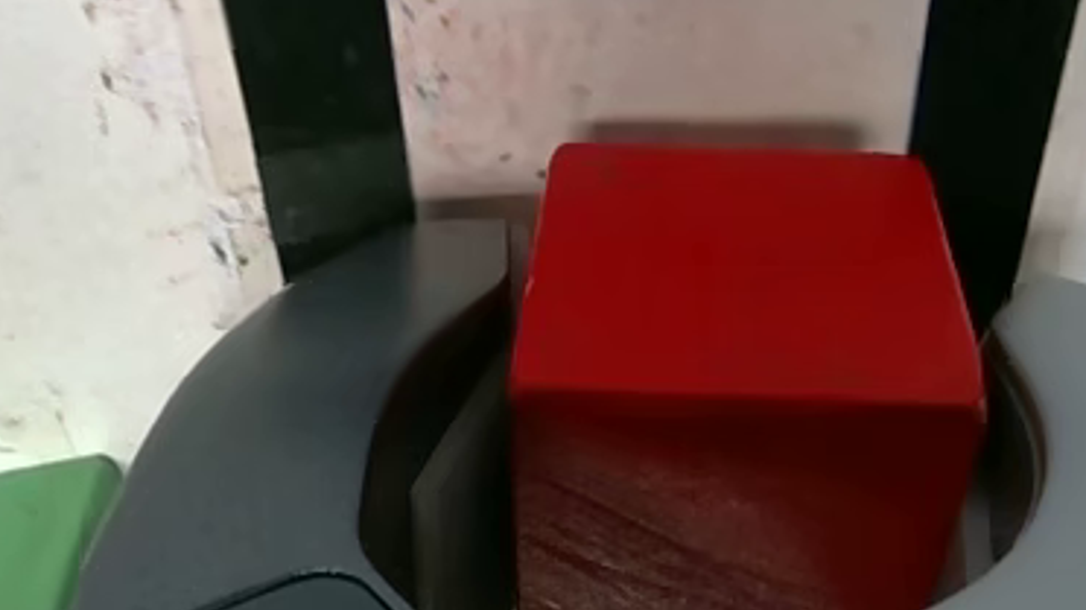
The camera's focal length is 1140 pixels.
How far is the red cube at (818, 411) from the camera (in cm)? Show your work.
Real size: about 3.7 cm
Endpoints: (513, 399), (983, 419)
Size in pixels = sqrt((983 - 513)^2 + (419 - 399)^2) = 470 px
Distance from the camera = focal length * real size / size in pixels = 1140 * 3.7 / 470 = 9.0 cm
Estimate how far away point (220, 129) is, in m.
0.133
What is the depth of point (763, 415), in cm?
9.2
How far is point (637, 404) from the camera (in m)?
0.093
